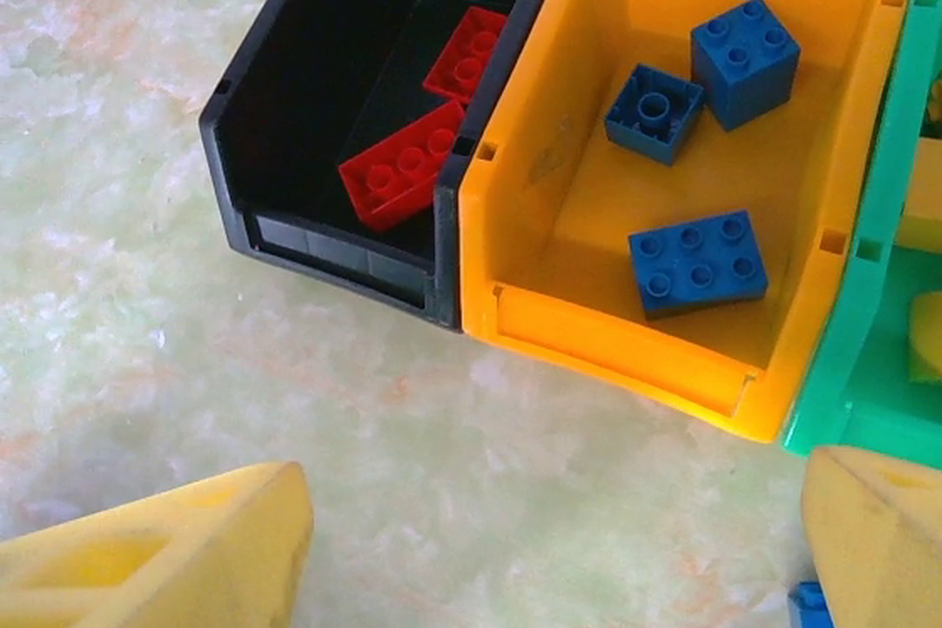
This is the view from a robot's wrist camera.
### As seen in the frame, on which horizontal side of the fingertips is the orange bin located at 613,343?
right

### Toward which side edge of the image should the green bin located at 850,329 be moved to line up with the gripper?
left

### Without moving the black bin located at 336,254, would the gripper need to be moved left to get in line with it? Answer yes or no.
yes

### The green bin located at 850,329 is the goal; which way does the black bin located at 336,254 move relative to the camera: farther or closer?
closer

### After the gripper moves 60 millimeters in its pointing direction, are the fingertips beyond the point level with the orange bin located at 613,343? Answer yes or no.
no

